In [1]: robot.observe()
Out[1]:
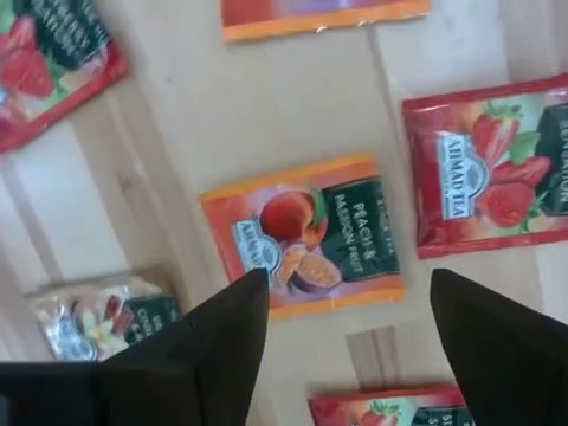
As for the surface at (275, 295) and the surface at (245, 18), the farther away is the surface at (275, 295).
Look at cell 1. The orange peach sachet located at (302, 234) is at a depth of 16 centimeters.
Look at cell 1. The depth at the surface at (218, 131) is 16 centimeters.
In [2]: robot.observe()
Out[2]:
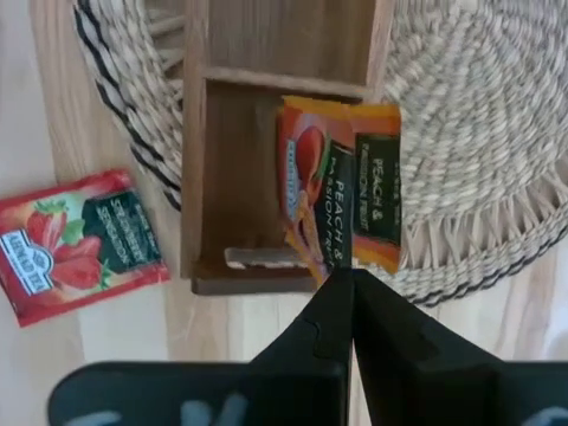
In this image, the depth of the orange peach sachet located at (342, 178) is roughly 12 centimeters.
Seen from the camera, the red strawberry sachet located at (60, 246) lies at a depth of 20 centimeters.
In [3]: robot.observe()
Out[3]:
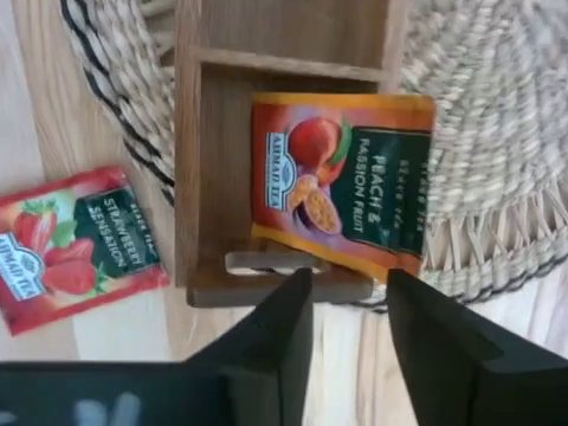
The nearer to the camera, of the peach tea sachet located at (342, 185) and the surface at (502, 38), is the peach tea sachet located at (342, 185).
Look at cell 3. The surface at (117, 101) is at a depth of 17 centimeters.
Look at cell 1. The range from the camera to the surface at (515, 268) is 15 centimeters.
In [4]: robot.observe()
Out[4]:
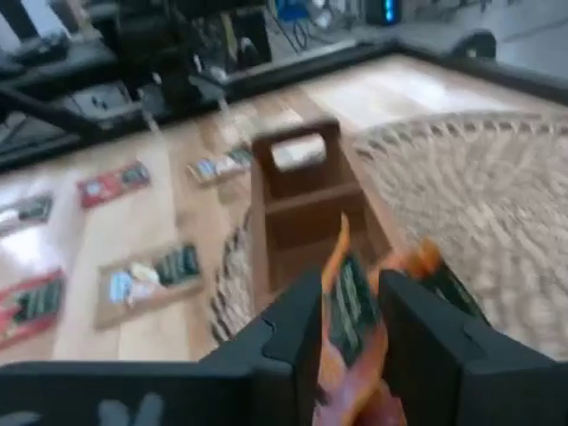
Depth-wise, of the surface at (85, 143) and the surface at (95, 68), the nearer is the surface at (85, 143).
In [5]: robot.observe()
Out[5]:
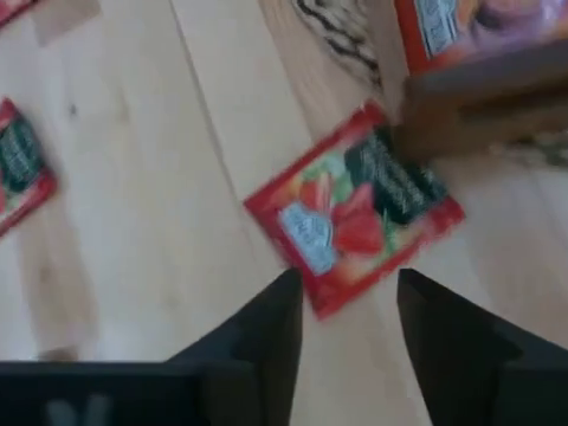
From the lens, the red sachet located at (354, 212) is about 16 centimeters away.
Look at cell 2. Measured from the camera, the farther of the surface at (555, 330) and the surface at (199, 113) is the surface at (555, 330).
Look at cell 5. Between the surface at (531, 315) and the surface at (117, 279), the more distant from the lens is the surface at (117, 279).
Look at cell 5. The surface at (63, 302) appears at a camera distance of 21 centimeters.
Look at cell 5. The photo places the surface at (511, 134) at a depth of 14 centimeters.
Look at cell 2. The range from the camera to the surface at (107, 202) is 20 centimeters.
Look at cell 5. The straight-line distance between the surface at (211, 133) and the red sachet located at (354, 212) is 8 centimeters.
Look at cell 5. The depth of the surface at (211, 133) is 19 centimeters.
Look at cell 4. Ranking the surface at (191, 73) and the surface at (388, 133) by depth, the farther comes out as the surface at (191, 73).
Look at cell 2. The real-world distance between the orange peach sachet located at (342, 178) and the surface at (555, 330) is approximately 30 centimeters.
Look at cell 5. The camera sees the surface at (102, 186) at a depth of 21 centimeters.
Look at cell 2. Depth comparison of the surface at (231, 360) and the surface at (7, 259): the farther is the surface at (231, 360).
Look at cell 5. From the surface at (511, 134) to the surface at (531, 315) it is 7 centimeters.
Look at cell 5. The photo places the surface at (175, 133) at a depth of 20 centimeters.
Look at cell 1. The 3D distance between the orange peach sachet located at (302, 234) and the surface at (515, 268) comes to 9 centimeters.
